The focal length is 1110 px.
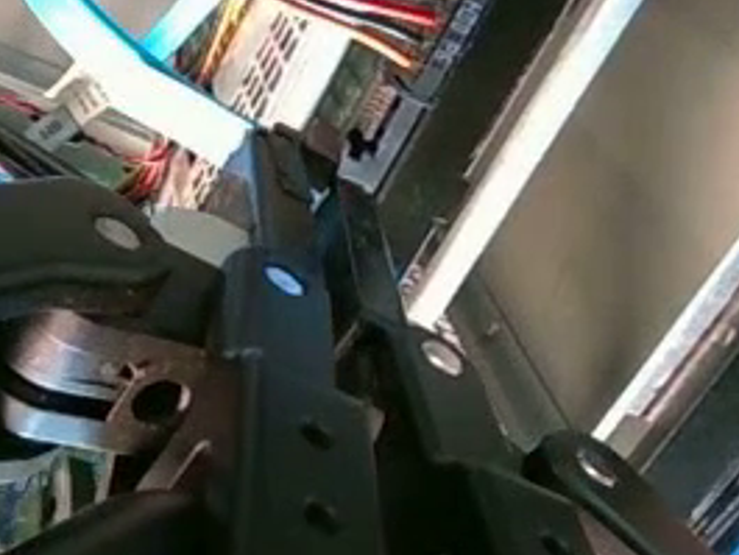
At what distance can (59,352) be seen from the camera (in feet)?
0.347

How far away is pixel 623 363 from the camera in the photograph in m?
0.257

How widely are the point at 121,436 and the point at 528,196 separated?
0.733 feet

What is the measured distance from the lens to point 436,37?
0.176m

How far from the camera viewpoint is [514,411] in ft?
0.914

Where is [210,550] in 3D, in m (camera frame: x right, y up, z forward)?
(-0.012, -0.020, 0.081)

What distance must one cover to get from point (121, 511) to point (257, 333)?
0.091 feet

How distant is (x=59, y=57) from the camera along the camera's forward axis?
0.328 meters

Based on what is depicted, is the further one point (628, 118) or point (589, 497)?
point (628, 118)

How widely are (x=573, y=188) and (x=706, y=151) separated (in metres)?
0.052

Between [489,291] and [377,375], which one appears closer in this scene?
[377,375]

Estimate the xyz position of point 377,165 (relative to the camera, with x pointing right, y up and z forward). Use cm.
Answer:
(0.1, 1.9, 19.6)

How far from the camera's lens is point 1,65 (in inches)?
12.77

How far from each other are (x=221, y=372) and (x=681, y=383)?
13.0 centimetres

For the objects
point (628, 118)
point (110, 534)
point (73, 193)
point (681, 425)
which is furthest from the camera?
point (628, 118)

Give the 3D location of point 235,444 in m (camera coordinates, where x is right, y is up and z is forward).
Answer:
(-0.011, -0.013, 0.088)

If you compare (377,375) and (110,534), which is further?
(377,375)

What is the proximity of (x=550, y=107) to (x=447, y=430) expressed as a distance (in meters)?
0.096

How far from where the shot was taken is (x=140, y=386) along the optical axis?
0.111m

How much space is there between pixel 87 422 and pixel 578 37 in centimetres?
11.8

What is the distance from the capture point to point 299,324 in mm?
113

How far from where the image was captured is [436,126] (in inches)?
7.64

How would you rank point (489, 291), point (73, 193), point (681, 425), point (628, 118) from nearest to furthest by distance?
point (73, 193) → point (681, 425) → point (628, 118) → point (489, 291)
